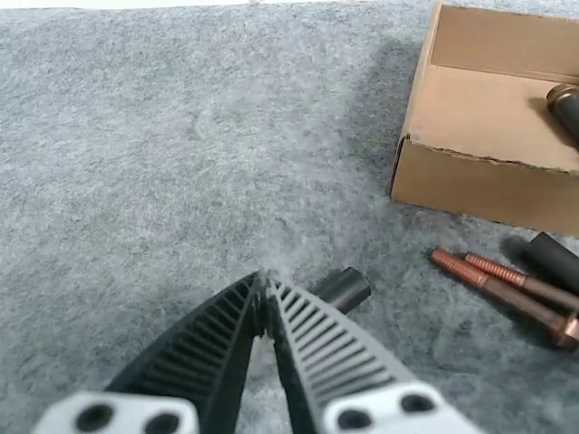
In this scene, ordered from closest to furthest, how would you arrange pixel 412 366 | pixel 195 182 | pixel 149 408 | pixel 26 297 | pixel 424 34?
pixel 149 408 < pixel 412 366 < pixel 26 297 < pixel 195 182 < pixel 424 34

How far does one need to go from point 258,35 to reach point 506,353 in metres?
0.291

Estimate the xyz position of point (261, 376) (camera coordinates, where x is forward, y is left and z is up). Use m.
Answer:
(0.178, 0.012, -0.069)

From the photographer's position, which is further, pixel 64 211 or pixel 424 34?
pixel 424 34

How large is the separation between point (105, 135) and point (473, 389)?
10.27 inches

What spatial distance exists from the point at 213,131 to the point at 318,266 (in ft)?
0.407

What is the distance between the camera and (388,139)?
26.0 cm

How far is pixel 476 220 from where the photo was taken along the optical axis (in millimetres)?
220

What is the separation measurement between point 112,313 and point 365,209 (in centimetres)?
14.2

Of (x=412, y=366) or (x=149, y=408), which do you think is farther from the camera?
(x=412, y=366)

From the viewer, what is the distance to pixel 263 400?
0.172 m

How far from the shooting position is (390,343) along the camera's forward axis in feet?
0.601

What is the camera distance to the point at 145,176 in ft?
0.827

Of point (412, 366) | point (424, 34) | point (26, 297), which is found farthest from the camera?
point (424, 34)

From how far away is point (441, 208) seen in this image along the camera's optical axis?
22.1cm

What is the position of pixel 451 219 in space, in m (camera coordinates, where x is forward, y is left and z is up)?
(0.221, -0.088, -0.001)

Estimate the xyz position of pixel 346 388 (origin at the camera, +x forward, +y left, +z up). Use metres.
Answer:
(0.081, -0.012, -0.034)

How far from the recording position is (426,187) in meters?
0.211

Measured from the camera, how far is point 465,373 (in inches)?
6.86

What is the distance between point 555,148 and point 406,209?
0.342ft

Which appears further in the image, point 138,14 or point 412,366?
point 138,14

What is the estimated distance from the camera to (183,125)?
27.9 centimetres

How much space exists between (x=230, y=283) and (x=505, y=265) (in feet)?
0.450
